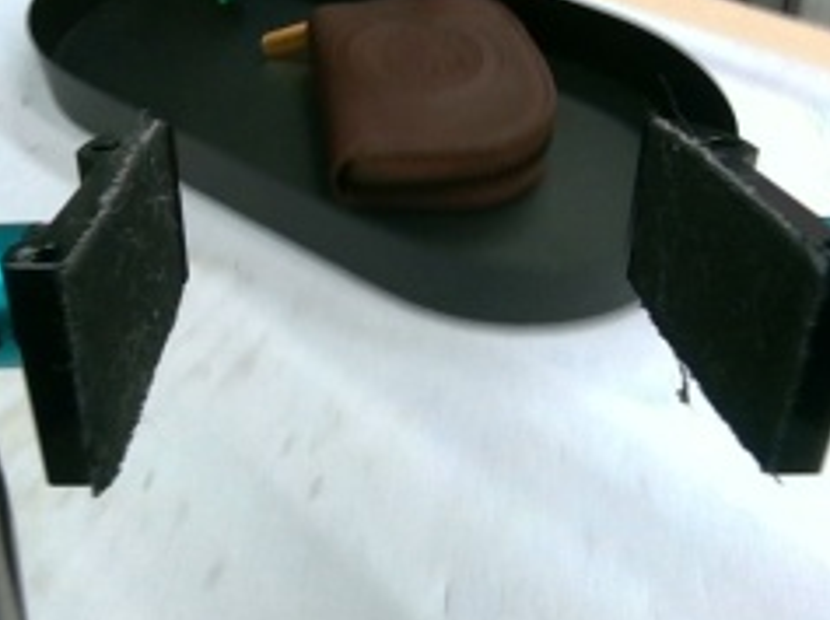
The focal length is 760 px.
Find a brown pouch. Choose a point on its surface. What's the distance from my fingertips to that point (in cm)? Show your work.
Where the fingertips would meet: pixel (405, 271), depth ≈ 11.2 cm
Brown pouch: pixel (436, 96), depth ≈ 26.5 cm
Ahead = object depth − fingertip depth = 26.5 − 11.2 = 15.3 cm
Right of the fingertips ≈ 2.3 cm
Down from the fingertips ≈ -5.0 cm
Total distance = √(ahead² + right² + down²) = √(15.3² + 2.3² + (-5.0)²) = 16.3 cm
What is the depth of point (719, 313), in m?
0.09
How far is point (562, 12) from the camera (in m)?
0.31
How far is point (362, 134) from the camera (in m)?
0.26
